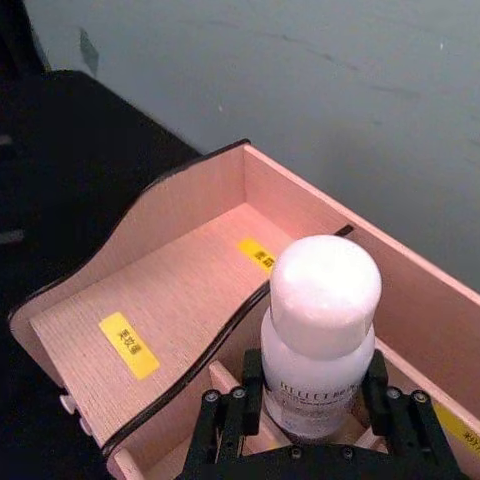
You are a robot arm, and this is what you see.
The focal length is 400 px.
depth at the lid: 5 inches
